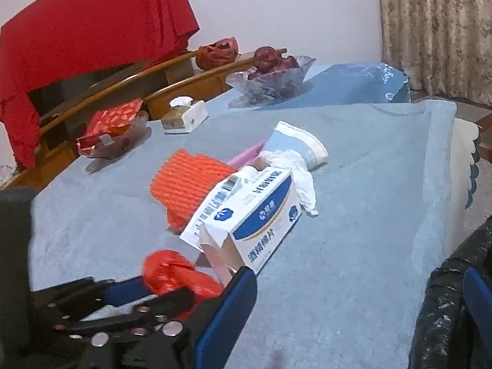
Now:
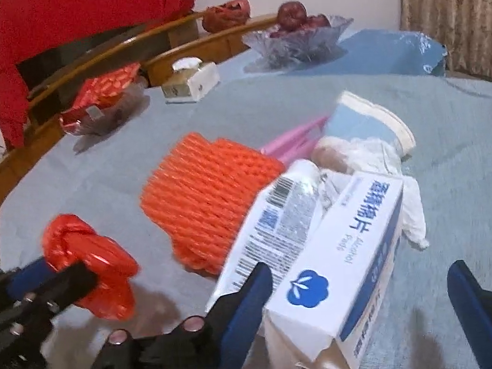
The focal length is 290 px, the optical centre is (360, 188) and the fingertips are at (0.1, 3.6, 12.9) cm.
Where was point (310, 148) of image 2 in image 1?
[255, 159]
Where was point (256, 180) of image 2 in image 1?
[217, 177]
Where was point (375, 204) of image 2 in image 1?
[269, 181]
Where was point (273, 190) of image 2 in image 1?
[226, 182]
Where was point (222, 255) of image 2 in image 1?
[192, 214]
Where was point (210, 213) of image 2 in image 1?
[188, 193]
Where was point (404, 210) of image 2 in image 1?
[300, 191]
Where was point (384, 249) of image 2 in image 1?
[273, 205]
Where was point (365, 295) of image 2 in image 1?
[254, 223]
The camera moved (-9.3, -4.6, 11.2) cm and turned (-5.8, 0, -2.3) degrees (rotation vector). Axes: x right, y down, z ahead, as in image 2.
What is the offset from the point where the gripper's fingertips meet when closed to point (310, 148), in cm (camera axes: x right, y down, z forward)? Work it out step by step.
In image 1: (255, 159)
Lens distortion: too large to triangulate
Depth ≈ 26.0 cm
Right of the camera = (x - centre x) · depth / focal length = (310 - 360) · 26.0 / 290 = -4.5 cm
Down from the camera = (y - centre y) · depth / focal length = (148 - 188) · 26.0 / 290 = -3.6 cm
From the fingertips = (right, down, depth) - fingertips = (-4.5, -3.6, 26.0) - (0.1, 3.6, 12.9) = (-4.6, -7.2, 13.1) cm
Between the fingers? no
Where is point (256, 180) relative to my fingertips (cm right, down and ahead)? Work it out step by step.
In image 1: (217, 177)
Lens distortion: too large to triangulate
Depth ≈ 19.5 cm
Right of the camera ≈ -7.3 cm
Down from the camera ≈ -0.6 cm
From the fingertips = (right, down, depth) - fingertips = (-7.3, -0.6, 19.5) - (0.1, 3.6, 12.9) = (-7.4, -4.2, 6.6) cm
Between the fingers? no
